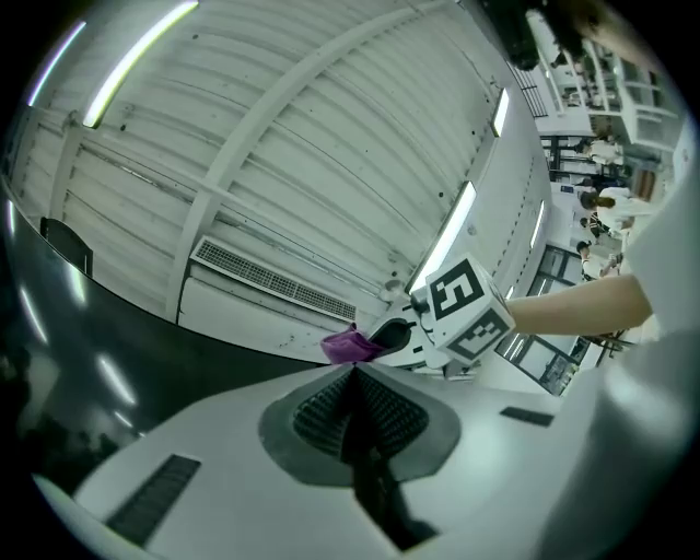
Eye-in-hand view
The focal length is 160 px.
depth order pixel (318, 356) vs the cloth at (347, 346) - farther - pixel (318, 356)
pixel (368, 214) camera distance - 52.7 in
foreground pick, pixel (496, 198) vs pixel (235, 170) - pixel (235, 170)
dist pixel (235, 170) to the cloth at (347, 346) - 51.6 in
